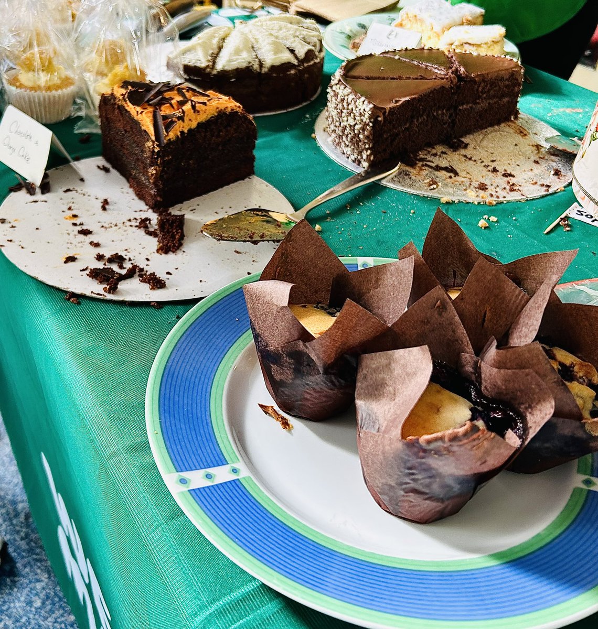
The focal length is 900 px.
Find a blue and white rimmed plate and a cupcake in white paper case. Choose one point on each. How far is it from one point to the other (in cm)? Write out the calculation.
Blue and white rimmed plate: at (360, 25), depth ≈ 117.0 cm
Cupcake in white paper case: at (41, 87), depth ≈ 92.1 cm
Offset across the image ≈ 37.1 cm
Depth offset = 117.0 − 92.1 = 24.9 cm
Total distance = √(offset across the image² + depth offset²) = √(37.1² + 24.9²) = 44.7 cm
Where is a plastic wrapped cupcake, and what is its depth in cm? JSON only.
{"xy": [110, 68], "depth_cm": 93.3}
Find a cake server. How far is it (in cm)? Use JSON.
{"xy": [284, 222], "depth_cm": 79.4}
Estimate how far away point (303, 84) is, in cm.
100.1
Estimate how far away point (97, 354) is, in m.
0.68
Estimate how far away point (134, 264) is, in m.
0.75
